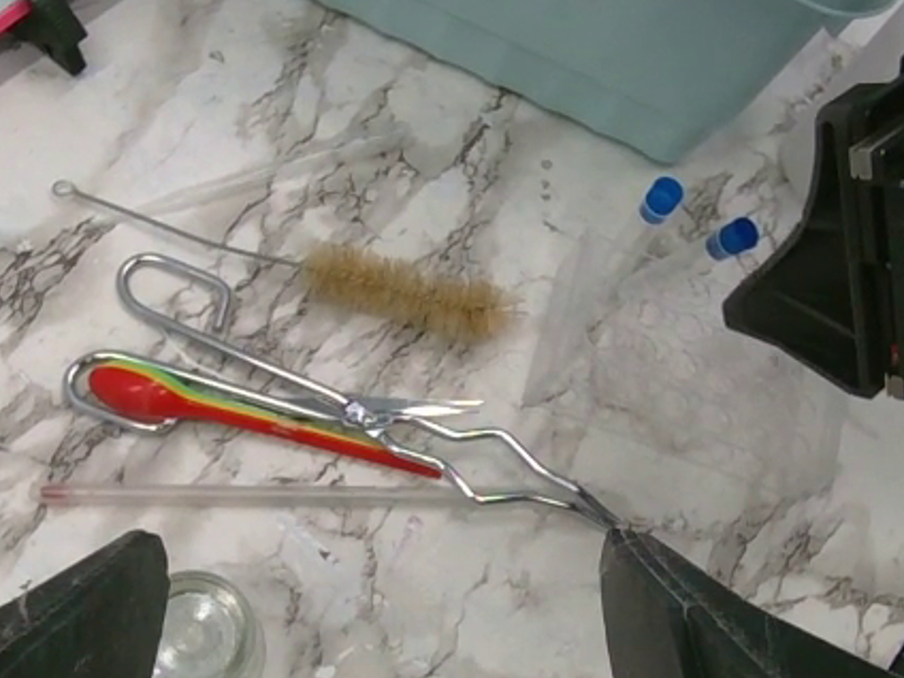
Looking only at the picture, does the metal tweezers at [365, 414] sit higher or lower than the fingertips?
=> Higher
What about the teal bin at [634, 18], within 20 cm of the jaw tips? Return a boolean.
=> False
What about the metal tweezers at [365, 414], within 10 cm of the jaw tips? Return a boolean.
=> False
